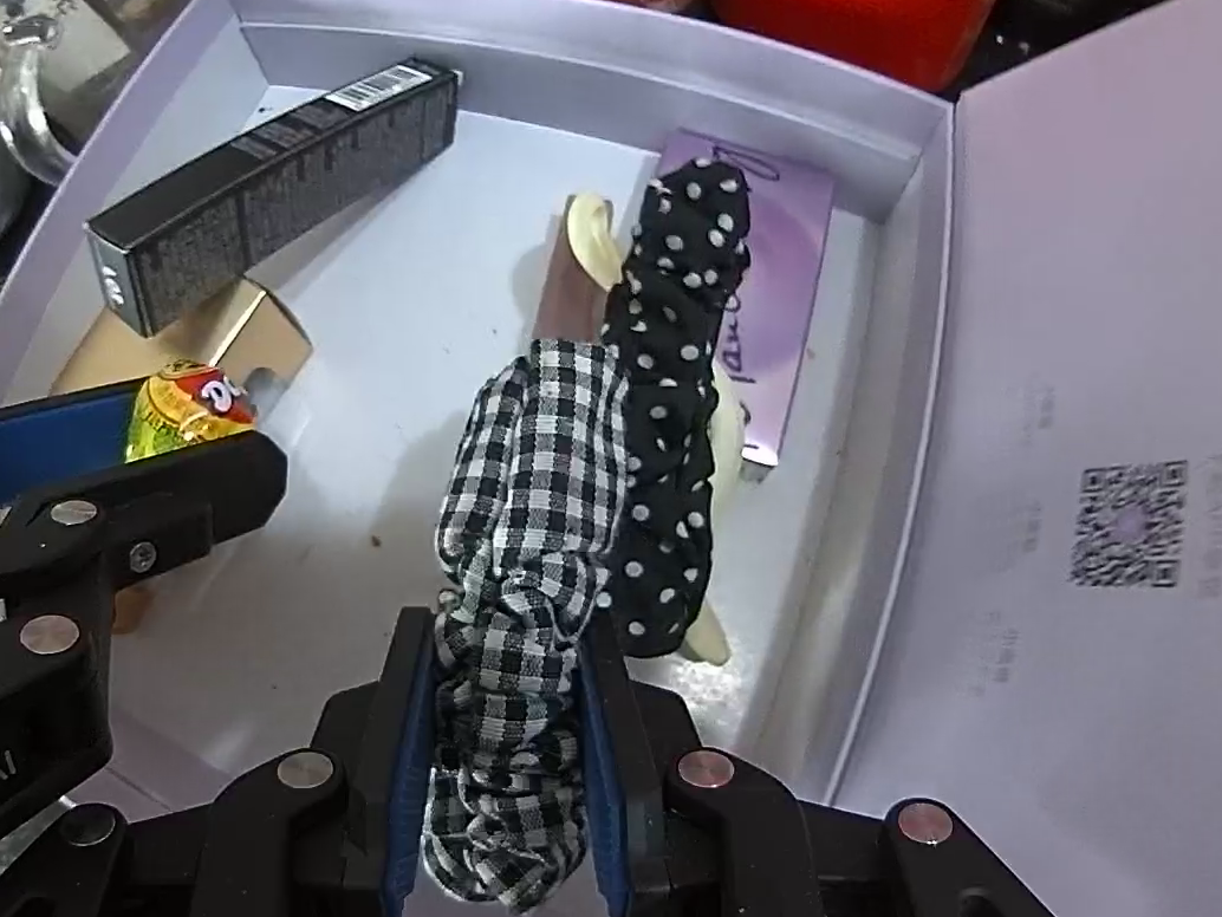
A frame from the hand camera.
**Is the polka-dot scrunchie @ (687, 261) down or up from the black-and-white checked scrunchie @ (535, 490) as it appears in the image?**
up

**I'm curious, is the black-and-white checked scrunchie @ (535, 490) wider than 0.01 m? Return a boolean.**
true

